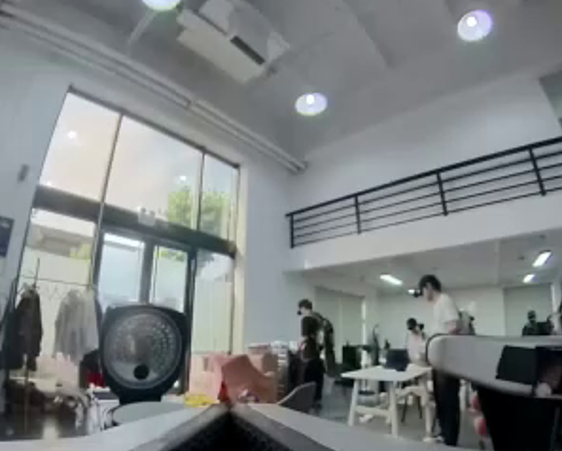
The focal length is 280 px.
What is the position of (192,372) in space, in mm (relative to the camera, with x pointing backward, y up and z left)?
(-3843, -2229, 1300)

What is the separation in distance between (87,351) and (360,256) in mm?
4358

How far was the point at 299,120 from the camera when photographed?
6.274 meters

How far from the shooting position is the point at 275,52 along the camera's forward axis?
4198mm

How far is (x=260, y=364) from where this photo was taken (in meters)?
3.411

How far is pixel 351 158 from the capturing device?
5.764 meters

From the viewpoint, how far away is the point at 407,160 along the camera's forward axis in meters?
5.013

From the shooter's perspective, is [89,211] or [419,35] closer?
[89,211]

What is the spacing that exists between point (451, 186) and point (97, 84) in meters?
5.589

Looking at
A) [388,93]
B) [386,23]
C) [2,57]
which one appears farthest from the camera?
[388,93]

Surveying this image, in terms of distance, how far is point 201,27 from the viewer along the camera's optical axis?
3606mm

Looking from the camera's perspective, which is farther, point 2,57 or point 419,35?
point 419,35

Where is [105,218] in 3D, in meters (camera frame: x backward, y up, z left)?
(-3.441, 0.144, 2.362)

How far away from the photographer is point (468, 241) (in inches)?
158.24

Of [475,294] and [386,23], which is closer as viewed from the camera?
[386,23]

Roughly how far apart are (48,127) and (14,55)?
1.224m

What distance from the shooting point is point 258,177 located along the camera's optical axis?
5861mm

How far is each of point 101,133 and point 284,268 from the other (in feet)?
13.559

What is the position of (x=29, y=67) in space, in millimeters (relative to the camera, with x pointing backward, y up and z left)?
(-2752, 2283, 3196)

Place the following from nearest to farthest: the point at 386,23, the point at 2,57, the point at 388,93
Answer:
1. the point at 2,57
2. the point at 386,23
3. the point at 388,93

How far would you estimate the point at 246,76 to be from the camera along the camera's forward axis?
14.821 ft

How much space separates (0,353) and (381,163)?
6231mm

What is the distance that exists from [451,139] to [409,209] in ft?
4.627
